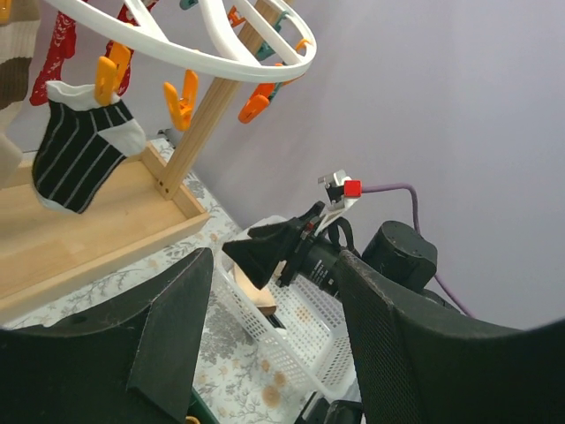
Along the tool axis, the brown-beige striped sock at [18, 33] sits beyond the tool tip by 0.284 m.
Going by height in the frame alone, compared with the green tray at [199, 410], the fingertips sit higher.
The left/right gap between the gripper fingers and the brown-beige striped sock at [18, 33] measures 0.263 m left.
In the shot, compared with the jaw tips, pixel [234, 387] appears lower.
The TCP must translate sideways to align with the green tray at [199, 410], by 0.107 m left.
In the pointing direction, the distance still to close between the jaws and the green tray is 0.016 m.
